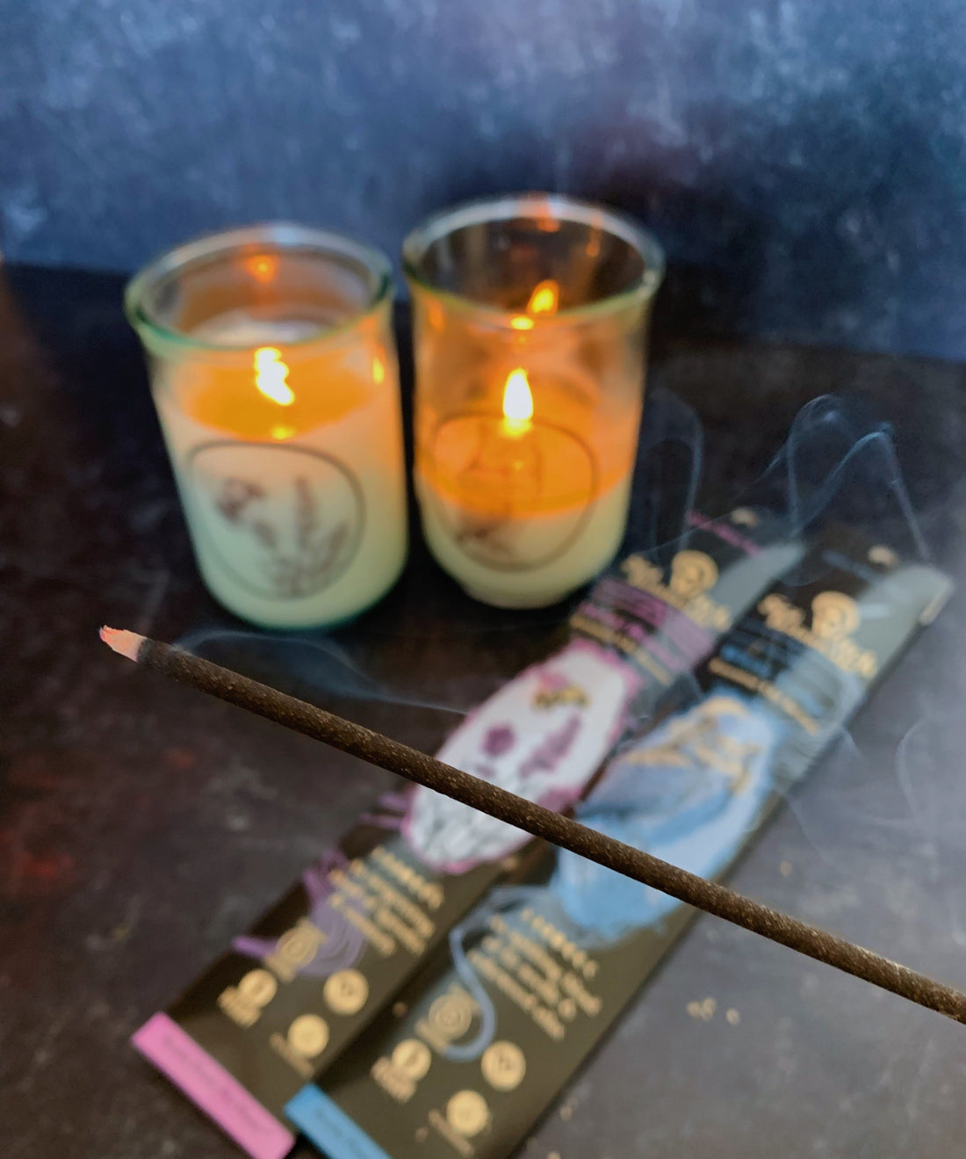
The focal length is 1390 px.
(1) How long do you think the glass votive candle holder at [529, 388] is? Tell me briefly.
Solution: It's 11cm long.
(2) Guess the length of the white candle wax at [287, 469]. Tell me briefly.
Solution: Somewhere around 8cm.
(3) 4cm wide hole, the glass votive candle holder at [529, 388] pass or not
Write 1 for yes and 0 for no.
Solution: 0
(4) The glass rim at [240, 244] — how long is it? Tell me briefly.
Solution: 7cm end to end.
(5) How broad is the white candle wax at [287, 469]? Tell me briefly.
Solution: Best guess: 6cm.
